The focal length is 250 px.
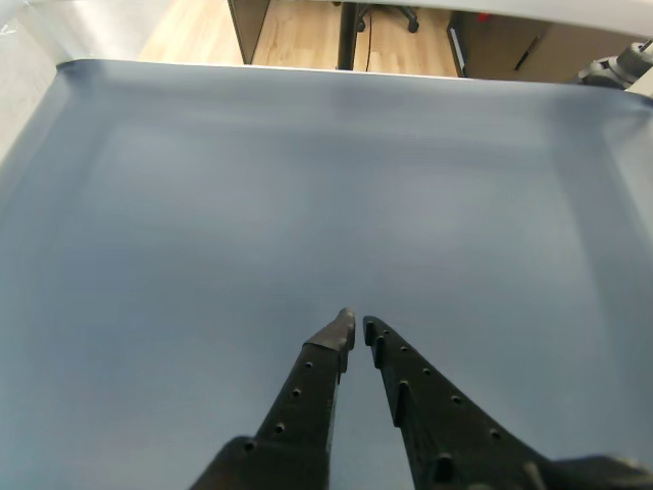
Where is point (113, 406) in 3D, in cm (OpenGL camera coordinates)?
(-16.2, -12.8, -19.7)

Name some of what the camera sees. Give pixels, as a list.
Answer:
- wooden floor [306, 36]

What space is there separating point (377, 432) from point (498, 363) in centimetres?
11.9

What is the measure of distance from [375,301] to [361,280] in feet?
0.077

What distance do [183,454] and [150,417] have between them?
38mm

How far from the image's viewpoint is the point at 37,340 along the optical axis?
214mm

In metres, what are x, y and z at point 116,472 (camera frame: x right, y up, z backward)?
(-0.148, -0.166, -0.180)

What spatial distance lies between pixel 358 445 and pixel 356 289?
0.118 meters

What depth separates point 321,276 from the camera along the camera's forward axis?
0.241 meters

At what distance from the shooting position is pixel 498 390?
20.6 cm

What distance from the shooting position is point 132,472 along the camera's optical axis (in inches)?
7.10

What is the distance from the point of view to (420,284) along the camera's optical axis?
0.239m

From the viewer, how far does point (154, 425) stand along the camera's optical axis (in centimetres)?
19.2

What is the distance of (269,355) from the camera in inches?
8.37

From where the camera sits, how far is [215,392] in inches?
7.93
